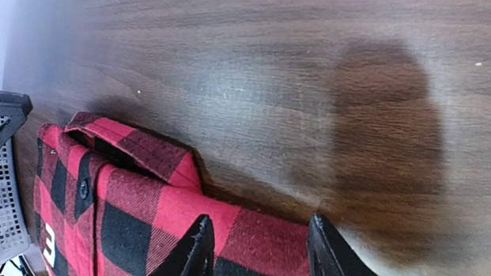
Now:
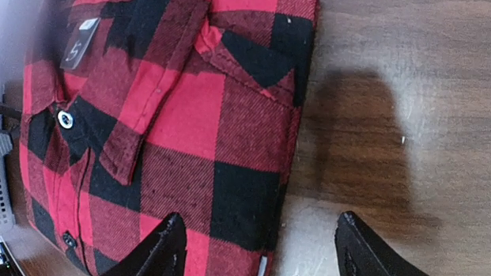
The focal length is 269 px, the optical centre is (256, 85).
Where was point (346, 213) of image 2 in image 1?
on the gripper
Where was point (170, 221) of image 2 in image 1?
on the gripper
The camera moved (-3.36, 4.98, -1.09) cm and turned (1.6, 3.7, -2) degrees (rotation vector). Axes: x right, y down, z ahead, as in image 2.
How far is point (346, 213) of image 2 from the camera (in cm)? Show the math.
Same point in image 1: it moves with the camera, so can't triangulate
Depth: about 8.9 cm
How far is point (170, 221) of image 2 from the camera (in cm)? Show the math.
Same point in image 1: it moves with the camera, so can't triangulate
Depth: about 8.3 cm
